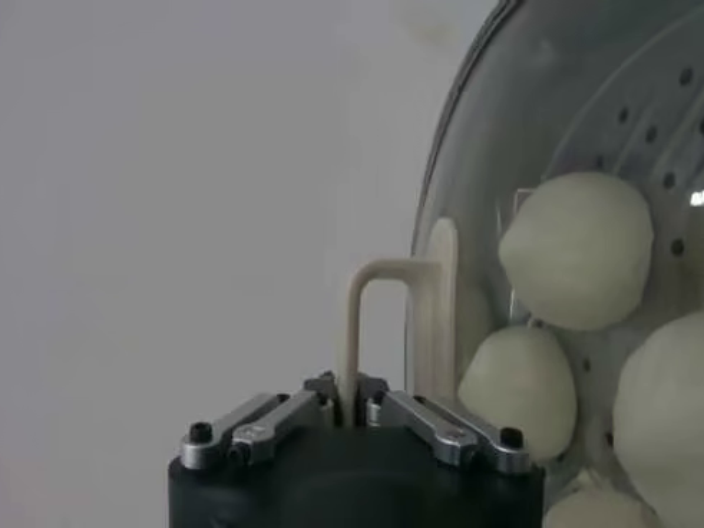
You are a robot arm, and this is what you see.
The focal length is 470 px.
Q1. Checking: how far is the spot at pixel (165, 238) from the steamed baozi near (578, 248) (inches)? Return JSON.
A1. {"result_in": 16.2}

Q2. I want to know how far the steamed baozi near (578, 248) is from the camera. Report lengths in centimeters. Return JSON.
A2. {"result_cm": 20.0}

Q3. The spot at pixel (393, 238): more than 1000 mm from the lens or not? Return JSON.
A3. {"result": false}

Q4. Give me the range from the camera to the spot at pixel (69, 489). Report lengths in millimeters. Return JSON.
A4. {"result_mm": 463}

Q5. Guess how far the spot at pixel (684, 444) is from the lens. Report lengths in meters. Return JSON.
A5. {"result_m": 0.136}

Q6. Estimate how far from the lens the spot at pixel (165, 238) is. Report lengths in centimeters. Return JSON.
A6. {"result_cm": 49.0}

